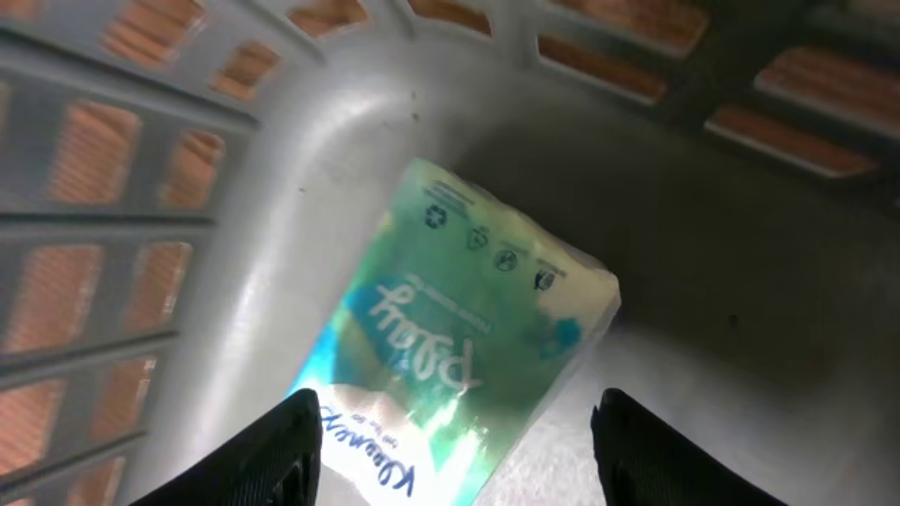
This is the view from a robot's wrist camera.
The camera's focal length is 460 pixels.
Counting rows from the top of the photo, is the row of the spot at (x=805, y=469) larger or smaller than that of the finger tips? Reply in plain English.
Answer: The row number is larger for the spot at (x=805, y=469).
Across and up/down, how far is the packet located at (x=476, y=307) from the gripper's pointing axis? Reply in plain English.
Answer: The alignment correction needed for the packet located at (x=476, y=307) in the gripper frame is 0.5 centimetres right and 2.2 centimetres up.
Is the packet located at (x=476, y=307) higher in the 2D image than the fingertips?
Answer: Yes.
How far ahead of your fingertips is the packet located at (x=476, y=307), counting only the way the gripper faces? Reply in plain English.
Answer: The along-axis distance from the fingertips to the packet located at (x=476, y=307) works out to 0.7 centimetres.
